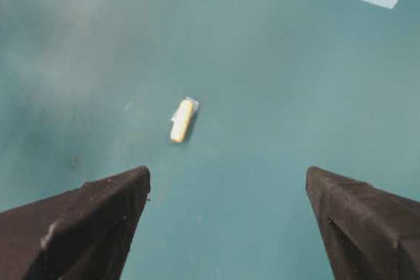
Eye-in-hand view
Q1. how long is the rod at pixel 182,120 actually, not in the image
Report lengths in mm. Digits only.
A1. 29

Q2. Give your best guess for how wide the rod at pixel 182,120 is. Report lengths in mm. Digits only.
A2. 13

Q3. What's the distance to the rod at pixel 182,120 from the camera position? Report lengths in mm. Digits only.
A3. 287

